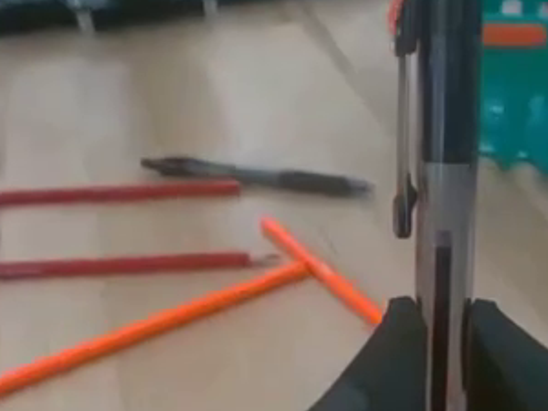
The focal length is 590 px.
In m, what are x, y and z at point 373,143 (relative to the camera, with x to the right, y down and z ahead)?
(0.066, -0.041, 0.391)

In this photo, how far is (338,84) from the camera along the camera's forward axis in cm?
45.5

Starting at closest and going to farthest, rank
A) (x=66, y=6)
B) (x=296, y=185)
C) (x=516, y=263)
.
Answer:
(x=516, y=263), (x=296, y=185), (x=66, y=6)

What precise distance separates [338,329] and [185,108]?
0.753ft

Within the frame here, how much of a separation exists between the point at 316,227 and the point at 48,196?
0.155 m

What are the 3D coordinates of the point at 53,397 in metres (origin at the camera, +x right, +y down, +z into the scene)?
(-0.089, 0.080, 0.261)

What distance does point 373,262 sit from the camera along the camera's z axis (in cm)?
30.4

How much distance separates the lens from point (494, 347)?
8.1cm

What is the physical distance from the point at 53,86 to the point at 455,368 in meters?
0.449

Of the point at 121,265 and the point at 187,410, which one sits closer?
the point at 187,410

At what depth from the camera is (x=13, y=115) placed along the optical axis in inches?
17.73

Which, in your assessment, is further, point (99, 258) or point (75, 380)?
point (99, 258)

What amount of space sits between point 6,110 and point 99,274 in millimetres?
199

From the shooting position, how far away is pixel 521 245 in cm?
30.3

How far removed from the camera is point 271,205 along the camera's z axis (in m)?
0.349

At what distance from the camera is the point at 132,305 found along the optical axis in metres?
0.297

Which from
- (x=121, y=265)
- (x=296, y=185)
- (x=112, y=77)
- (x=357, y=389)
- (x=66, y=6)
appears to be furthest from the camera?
(x=66, y=6)

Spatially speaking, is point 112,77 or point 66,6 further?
point 66,6

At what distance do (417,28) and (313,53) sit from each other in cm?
41.8

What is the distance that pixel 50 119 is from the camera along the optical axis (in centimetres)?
44.2

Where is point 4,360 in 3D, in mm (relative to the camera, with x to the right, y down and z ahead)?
(-115, 68, 279)

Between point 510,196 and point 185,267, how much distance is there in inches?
7.38

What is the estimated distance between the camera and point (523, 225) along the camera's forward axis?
0.314 metres
